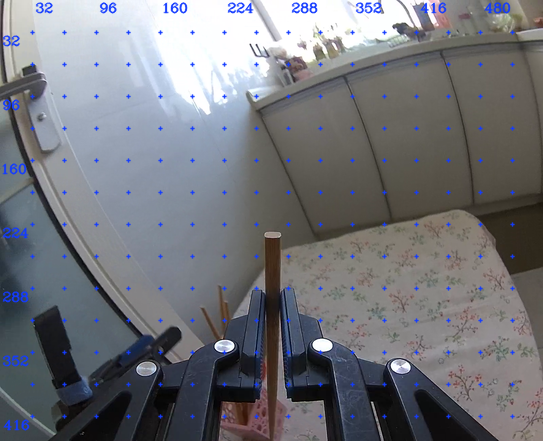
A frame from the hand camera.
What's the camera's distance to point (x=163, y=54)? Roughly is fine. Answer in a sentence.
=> The depth is 60 cm.
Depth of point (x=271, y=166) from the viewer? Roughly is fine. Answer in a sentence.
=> The depth is 101 cm.
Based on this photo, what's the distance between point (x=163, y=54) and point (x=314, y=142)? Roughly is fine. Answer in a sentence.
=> They're about 66 cm apart.
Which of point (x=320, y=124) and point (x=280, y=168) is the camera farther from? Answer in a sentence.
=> Point (x=280, y=168) sits farther back.
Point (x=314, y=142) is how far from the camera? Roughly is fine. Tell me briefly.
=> Close to 97 cm.
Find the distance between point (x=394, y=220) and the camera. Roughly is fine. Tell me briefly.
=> Roughly 102 cm from the viewpoint.
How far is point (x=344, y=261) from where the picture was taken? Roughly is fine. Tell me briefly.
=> Maybe 59 cm.
